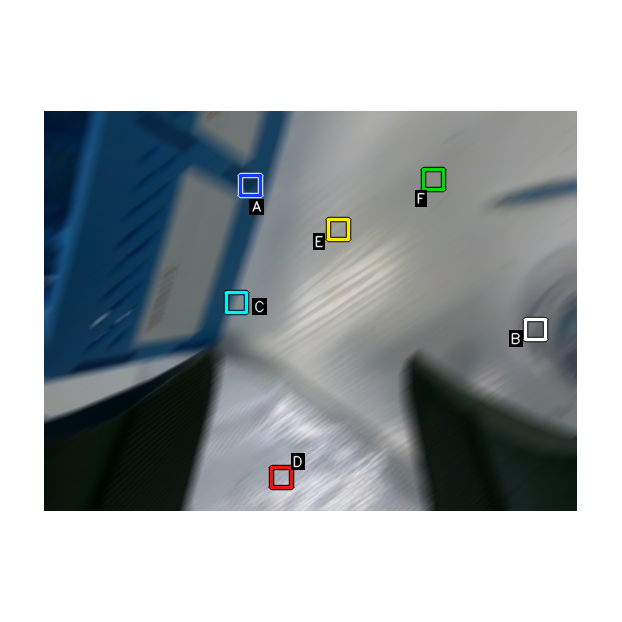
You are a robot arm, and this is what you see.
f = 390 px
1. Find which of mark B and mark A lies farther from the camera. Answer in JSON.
{"result": "mark A"}
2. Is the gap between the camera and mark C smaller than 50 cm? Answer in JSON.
{"result": true}
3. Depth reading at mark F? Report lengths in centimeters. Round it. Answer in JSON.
{"result_cm": 22}
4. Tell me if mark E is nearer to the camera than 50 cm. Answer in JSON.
{"result": true}
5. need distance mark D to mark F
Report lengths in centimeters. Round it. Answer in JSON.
{"result_cm": 20}
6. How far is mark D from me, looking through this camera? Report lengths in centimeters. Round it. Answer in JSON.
{"result_cm": 25}
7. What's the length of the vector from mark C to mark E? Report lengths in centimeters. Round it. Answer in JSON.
{"result_cm": 8}
